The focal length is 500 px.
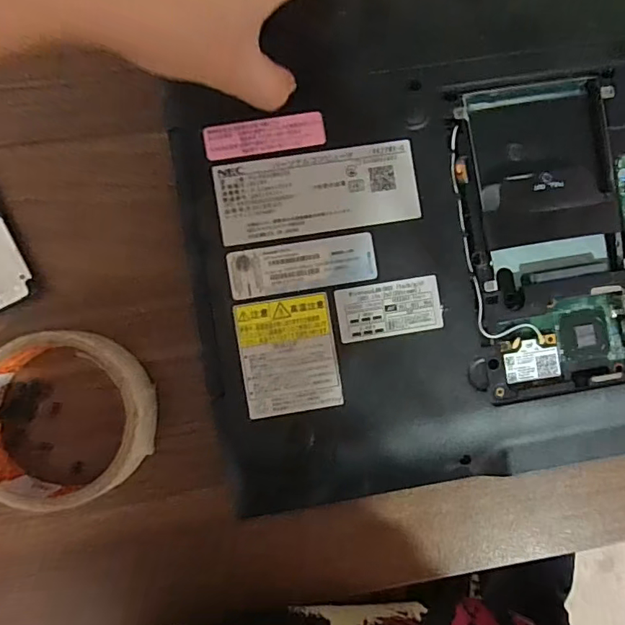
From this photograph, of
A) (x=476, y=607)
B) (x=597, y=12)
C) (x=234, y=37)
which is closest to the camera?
(x=234, y=37)

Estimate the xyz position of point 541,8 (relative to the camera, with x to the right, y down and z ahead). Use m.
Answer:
(0.117, -0.155, 0.238)

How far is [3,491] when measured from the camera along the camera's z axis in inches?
11.04

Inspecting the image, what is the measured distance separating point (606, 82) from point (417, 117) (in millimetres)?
101

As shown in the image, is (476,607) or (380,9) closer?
(380,9)

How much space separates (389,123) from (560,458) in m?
0.190

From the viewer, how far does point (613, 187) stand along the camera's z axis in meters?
0.233

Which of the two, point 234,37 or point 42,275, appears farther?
point 42,275

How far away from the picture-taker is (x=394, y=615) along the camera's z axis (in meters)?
0.250

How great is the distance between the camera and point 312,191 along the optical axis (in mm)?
249

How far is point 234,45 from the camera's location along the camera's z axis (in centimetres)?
18.6

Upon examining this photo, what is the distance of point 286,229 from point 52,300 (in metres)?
0.141

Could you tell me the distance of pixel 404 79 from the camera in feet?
0.803

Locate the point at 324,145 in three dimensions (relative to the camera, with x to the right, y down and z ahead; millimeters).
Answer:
(9, -82, 250)

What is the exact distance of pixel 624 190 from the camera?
24.0 cm

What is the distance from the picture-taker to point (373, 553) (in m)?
0.272

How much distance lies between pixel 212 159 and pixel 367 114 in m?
0.078

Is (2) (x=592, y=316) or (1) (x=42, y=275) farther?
(1) (x=42, y=275)

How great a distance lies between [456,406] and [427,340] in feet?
0.117

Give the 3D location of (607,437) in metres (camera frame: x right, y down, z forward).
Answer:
(0.151, 0.064, 0.229)

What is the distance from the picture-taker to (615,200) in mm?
231

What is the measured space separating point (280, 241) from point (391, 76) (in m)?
0.099

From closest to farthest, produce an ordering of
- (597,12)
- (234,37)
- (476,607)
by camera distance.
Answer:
1. (234,37)
2. (597,12)
3. (476,607)
